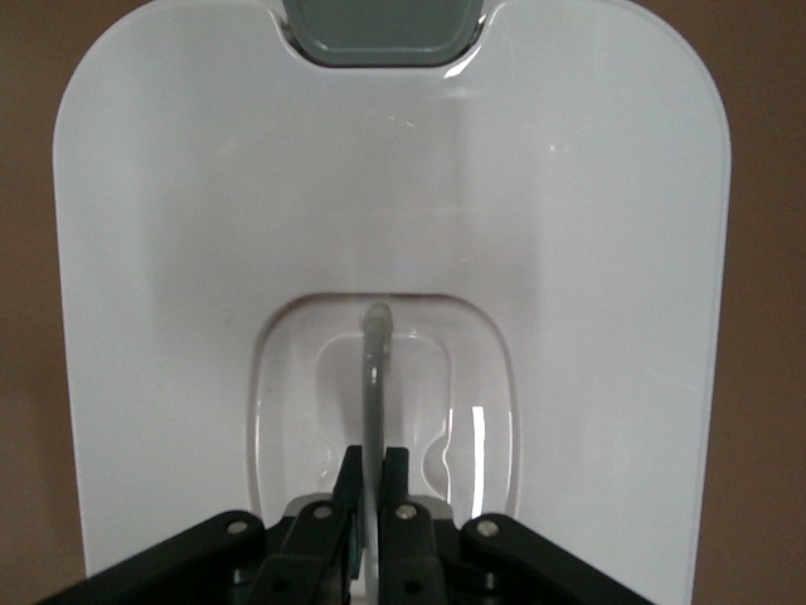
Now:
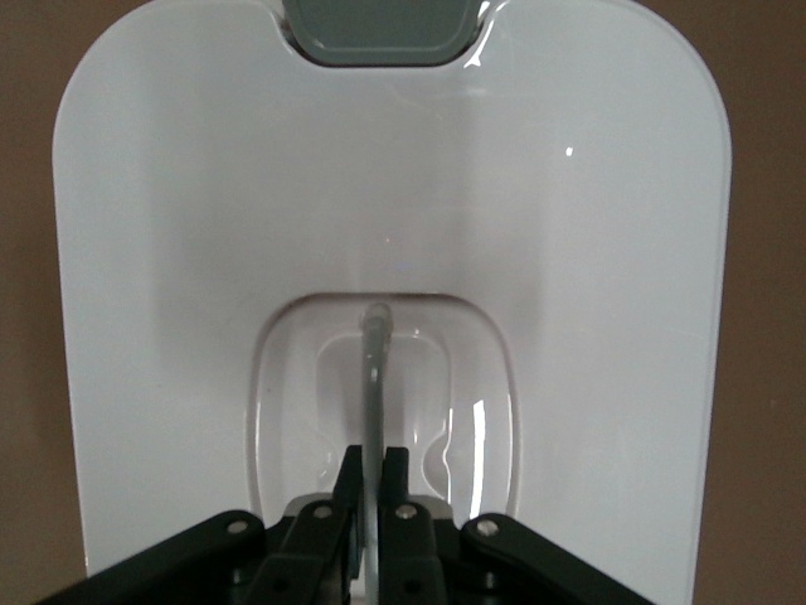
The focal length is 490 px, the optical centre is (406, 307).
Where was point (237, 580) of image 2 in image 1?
on the gripper
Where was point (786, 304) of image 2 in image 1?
hidden
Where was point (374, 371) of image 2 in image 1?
moved
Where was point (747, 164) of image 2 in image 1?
hidden
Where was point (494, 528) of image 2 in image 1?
on the gripper
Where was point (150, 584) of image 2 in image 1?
on the gripper
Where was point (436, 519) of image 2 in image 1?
on the gripper
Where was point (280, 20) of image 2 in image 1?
moved
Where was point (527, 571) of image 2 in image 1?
on the gripper
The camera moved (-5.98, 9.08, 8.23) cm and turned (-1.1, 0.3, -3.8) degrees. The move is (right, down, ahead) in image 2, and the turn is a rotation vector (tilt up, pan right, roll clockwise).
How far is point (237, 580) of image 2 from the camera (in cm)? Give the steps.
Same point in image 1: it moves with the camera, so can't triangulate
Estimated depth ~ 10.8 cm
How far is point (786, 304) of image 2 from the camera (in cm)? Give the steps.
Same point in image 1: hidden, so can't triangulate
Estimated depth ~ 33.7 cm
